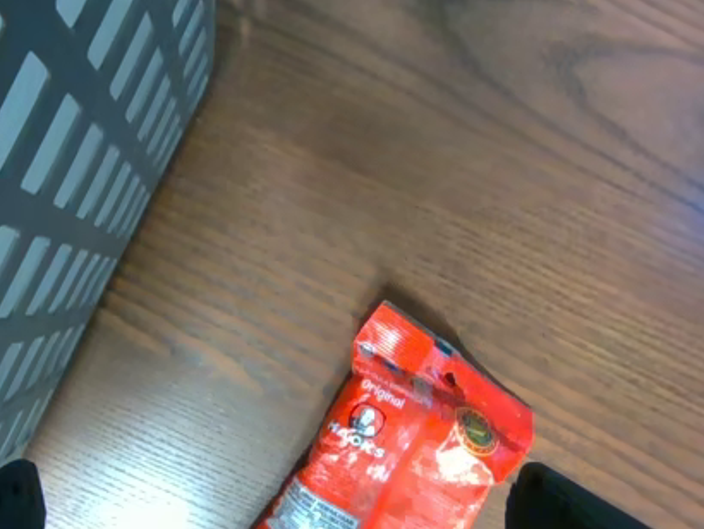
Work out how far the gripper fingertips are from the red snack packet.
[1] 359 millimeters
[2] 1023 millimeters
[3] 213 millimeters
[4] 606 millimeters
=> [3] 213 millimeters
